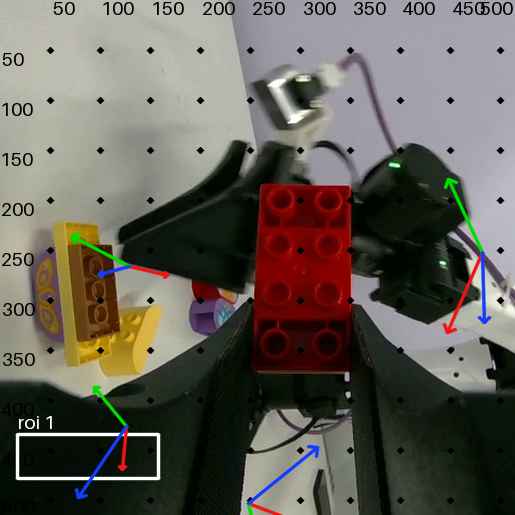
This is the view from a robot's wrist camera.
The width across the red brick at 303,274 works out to 3.1 centimeters.
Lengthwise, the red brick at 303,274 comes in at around 6.0 centimeters.
